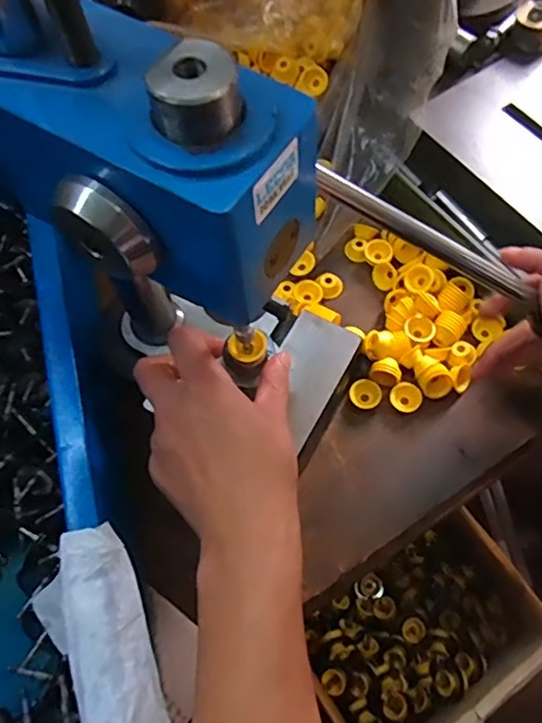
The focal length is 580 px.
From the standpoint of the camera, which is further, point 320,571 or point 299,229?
point 320,571

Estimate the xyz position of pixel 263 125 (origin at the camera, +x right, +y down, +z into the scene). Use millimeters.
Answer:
(-2, -84, 209)

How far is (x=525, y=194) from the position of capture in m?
0.454

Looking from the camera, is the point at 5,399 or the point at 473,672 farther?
the point at 473,672

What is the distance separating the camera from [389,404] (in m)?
0.446

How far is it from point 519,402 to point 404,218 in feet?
0.712

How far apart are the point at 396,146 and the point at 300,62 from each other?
0.122 m

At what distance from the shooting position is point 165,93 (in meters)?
0.192

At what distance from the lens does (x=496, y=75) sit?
1.677 feet

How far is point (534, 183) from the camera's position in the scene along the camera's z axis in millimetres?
457

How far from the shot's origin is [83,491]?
30.9 centimetres

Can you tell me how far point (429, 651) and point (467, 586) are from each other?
0.084 m

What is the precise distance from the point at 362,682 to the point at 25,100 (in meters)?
0.575

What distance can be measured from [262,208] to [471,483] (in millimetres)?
299

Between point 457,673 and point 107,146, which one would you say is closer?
point 107,146

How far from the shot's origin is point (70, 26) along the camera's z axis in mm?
214

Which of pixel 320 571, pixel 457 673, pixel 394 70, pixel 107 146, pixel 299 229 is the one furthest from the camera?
pixel 457 673

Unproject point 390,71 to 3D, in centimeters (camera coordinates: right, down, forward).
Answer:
(11.1, -26.4, 52.2)

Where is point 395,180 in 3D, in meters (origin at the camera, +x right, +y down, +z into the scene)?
(0.110, -0.157, 0.496)

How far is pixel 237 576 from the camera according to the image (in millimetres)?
272

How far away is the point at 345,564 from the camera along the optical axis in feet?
1.323

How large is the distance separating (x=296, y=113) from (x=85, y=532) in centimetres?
21.4

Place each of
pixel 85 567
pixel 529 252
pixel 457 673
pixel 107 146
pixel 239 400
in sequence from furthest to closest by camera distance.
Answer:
pixel 457 673 → pixel 529 252 → pixel 239 400 → pixel 85 567 → pixel 107 146
